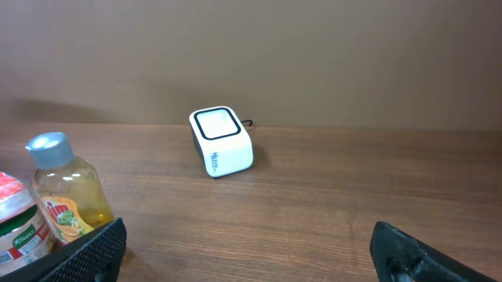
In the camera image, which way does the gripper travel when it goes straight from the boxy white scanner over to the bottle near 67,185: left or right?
left
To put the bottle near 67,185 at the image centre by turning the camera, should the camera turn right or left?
left
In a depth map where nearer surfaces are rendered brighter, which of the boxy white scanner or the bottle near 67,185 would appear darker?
the boxy white scanner
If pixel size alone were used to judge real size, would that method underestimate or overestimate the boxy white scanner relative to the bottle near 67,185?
underestimate
